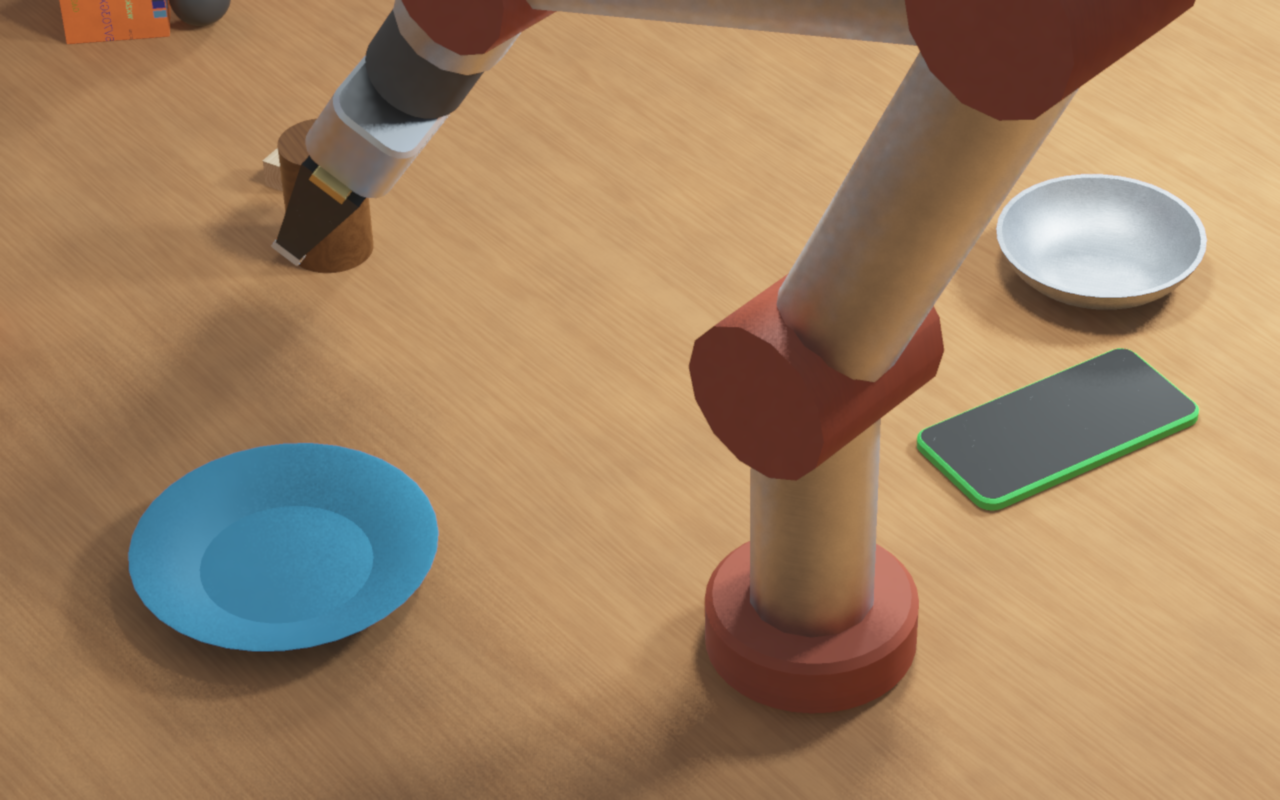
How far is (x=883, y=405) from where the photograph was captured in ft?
4.534

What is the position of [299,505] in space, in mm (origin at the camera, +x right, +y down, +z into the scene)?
(-187, 58, 1603)

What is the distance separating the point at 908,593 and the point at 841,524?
0.088 meters

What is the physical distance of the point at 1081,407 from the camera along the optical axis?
1647 mm

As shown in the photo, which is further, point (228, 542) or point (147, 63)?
point (147, 63)

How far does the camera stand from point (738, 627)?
147.7 centimetres

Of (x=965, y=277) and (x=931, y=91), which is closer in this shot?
(x=931, y=91)

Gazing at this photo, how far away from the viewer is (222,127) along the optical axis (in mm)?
1898

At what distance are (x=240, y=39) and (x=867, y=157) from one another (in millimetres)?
815

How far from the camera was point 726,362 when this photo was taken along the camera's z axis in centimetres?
137.1

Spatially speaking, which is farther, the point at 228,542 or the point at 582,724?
the point at 228,542

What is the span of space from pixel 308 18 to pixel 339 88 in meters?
0.496

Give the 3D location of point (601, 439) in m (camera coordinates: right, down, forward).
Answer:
(-0.022, 0.022, 1.647)

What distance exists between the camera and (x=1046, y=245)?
5.807 feet

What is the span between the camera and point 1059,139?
1.867 metres

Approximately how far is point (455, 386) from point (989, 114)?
583 mm

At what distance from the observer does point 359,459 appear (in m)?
1.611
